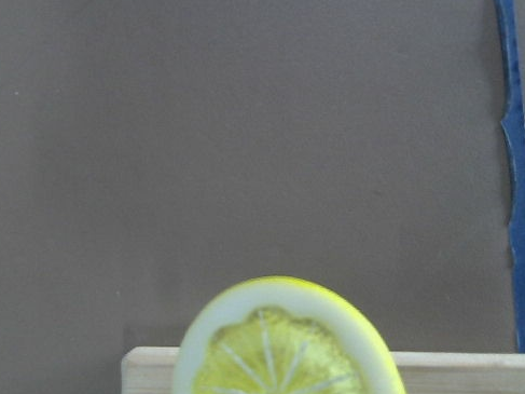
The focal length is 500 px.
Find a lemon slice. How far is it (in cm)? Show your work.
Position in the image: (279, 356)
Endpoints: (179, 354), (389, 354)
Apparent size = 389 − 179 = 210 px
Physical size ≈ 5.4 cm
Distance = focal length × physical size / apparent size = 500 × 5.4 / 210 = 12.9 cm
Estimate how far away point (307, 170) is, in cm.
21.7
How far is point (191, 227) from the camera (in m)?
0.22
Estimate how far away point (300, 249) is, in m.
0.21
